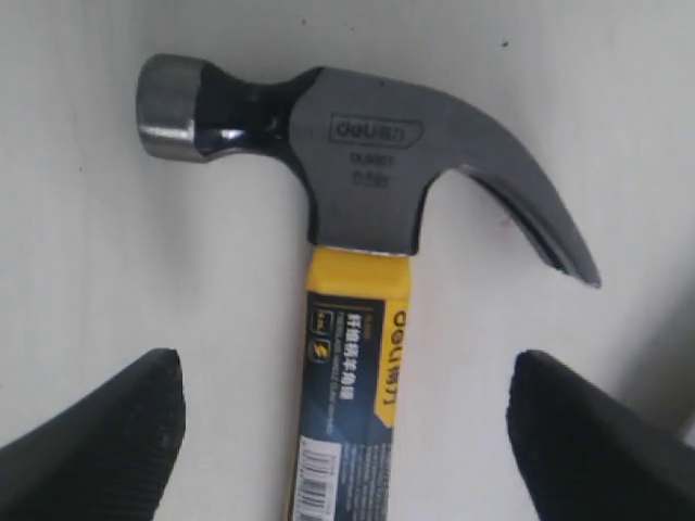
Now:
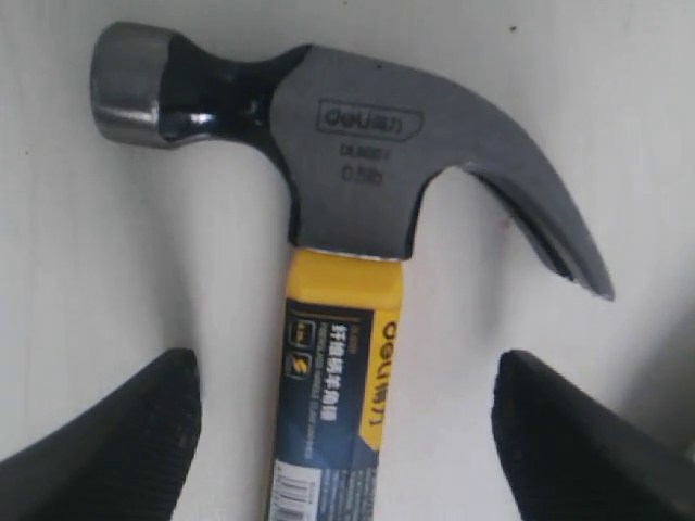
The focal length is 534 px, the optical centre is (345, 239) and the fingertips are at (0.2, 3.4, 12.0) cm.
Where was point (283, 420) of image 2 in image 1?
[307, 399]
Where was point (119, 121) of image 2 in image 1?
[161, 139]
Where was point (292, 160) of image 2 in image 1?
[309, 168]
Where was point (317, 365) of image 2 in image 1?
[336, 350]
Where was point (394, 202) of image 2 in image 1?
[400, 203]
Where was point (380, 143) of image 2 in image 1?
[385, 151]
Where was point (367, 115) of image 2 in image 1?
[373, 126]
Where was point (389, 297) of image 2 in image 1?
[398, 289]
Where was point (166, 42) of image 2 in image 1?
[198, 71]
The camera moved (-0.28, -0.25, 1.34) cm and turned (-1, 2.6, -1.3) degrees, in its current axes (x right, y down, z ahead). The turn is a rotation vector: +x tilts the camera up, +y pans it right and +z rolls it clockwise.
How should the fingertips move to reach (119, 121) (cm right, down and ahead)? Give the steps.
Match in image 1: (161, 139)
Lens distortion: small, but the parallax is too slight for a reliable depth
Depth ≈ 10.4 cm
Right of the camera = (x - centre x) × depth / focal length = (119 - 345) × 10.4 / 534 = -4.4 cm
Down from the camera = (y - centre y) × depth / focal length = (121 - 239) × 10.4 / 534 = -2.3 cm
From the fingertips = (right, down, depth) - fingertips = (-4.4, -2.3, 10.4) - (0.2, 3.4, 12.0) = (-4.6, -5.7, -1.6) cm
If I closed now, would that point be between the fingertips? no
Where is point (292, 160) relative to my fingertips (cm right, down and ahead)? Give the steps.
Match in image 1: (309, 168)
Lens distortion: small
Corrected for the turn = (309, 168) rotated by (1, -2.6, 1.3) degrees = (286, 157)
Shift in x = 286 - 292 = -6 px, too small to triangulate
Depth ≈ 10.7 cm
Right of the camera = (x - centre x) × depth / focal length = (292 - 345) × 10.7 / 534 = -1.1 cm
Down from the camera = (y - centre y) × depth / focal length = (160 - 239) × 10.7 / 534 = -1.6 cm
From the fingertips = (right, down, depth) - fingertips = (-1.1, -1.6, 10.7) - (0.2, 3.4, 12.0) = (-1.3, -5.0, -1.3) cm
If I closed now, would that point be between the fingertips? no
